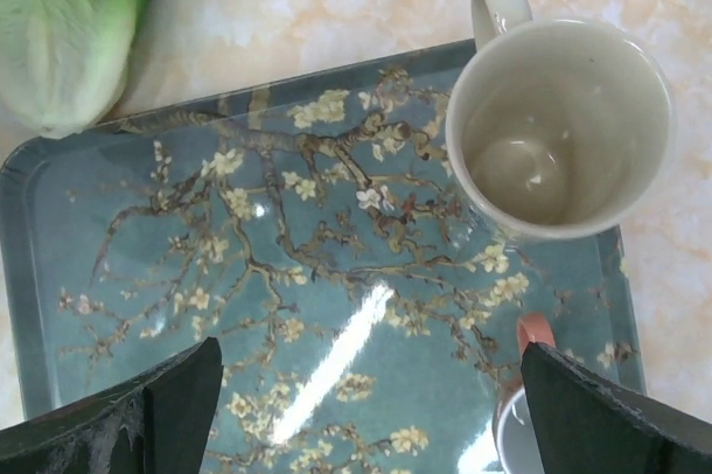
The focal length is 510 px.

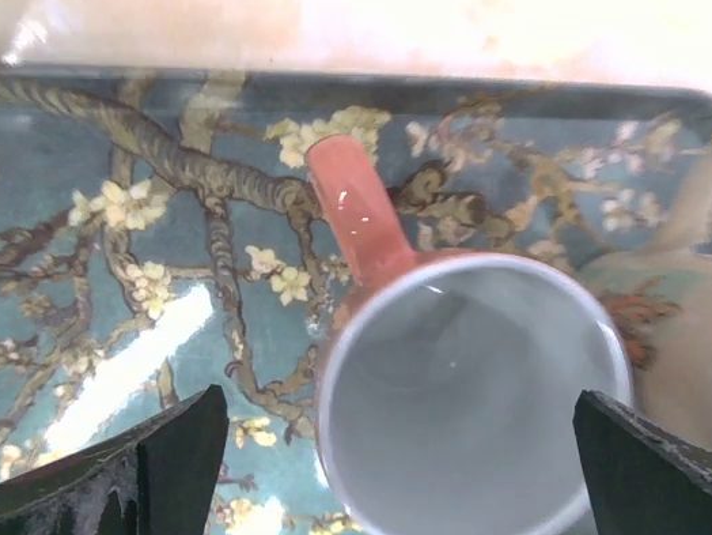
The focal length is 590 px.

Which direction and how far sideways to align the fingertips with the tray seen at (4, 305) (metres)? left 0.148
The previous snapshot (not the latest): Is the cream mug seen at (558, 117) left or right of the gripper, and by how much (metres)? right 0.104
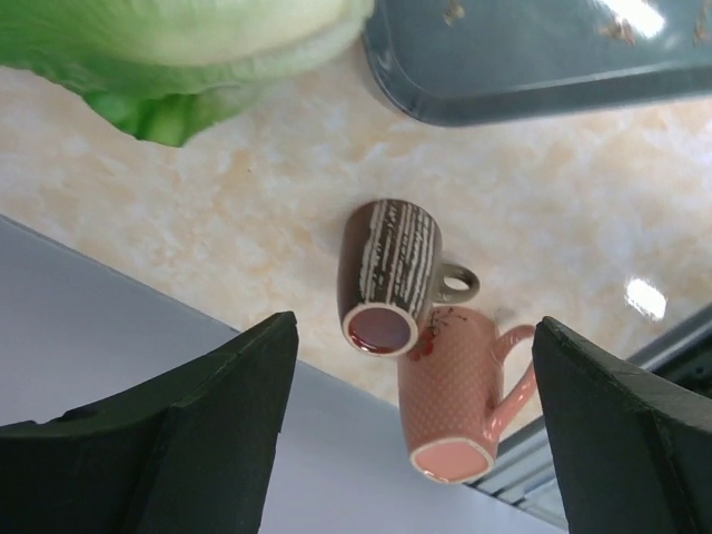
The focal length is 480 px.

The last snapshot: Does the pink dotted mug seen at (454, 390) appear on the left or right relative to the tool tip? right
